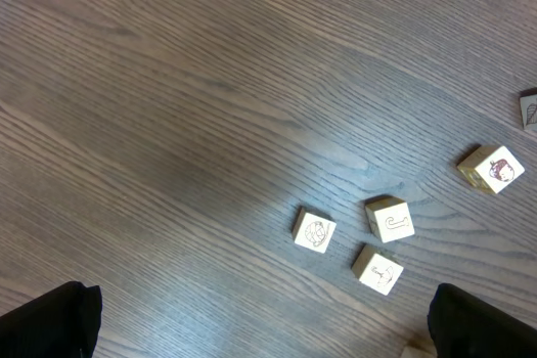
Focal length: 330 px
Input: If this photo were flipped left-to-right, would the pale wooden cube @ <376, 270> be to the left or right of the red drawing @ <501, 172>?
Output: Right
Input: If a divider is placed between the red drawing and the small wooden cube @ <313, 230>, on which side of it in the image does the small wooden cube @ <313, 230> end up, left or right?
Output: Left
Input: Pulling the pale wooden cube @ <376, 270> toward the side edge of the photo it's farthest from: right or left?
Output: Left
